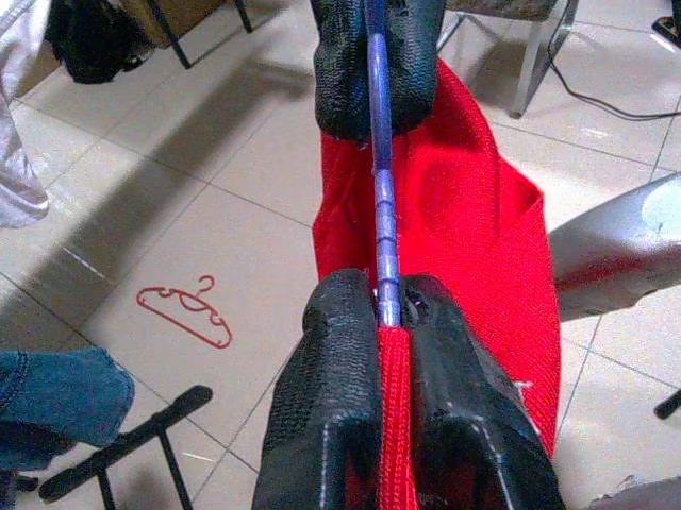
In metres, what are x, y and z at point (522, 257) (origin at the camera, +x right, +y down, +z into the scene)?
(0.051, 0.001, 0.125)

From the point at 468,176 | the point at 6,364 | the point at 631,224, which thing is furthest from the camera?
the point at 6,364

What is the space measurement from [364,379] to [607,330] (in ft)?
3.225

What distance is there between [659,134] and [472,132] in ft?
4.009

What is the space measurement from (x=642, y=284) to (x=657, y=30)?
128.7cm

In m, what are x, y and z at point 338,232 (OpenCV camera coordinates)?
(-0.002, -0.008, 0.153)

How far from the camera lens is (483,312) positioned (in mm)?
111

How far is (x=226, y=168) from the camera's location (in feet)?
4.133

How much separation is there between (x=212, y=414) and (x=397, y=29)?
93.3 centimetres

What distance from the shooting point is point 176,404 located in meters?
0.898

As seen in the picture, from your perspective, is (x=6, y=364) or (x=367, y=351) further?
(x=6, y=364)

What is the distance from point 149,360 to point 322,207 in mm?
959

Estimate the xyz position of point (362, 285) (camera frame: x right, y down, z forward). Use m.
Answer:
(0.003, 0.006, 0.083)

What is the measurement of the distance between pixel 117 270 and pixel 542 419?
1203 millimetres

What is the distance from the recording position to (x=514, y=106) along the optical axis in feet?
3.812

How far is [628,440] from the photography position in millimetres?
781

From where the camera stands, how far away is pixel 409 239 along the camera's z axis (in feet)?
0.440

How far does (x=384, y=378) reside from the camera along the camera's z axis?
66 millimetres

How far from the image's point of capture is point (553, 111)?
1164 millimetres

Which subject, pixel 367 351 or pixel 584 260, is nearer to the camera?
pixel 367 351

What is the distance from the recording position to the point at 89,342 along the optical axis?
1.019 meters

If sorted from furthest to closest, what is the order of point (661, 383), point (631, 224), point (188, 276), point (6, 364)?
point (188, 276)
point (661, 383)
point (6, 364)
point (631, 224)
